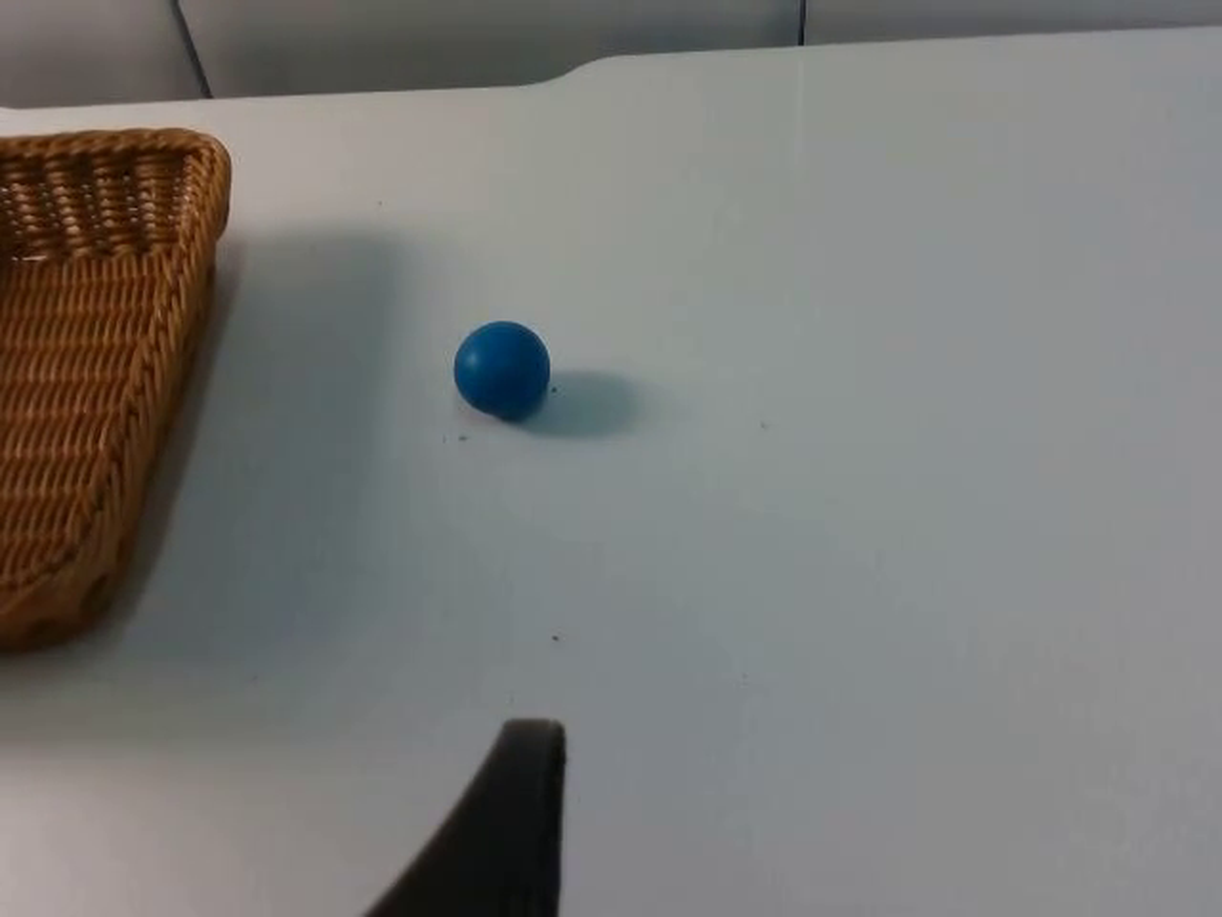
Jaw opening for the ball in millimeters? ~44 millimeters
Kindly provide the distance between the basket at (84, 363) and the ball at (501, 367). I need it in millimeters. ~216 millimeters
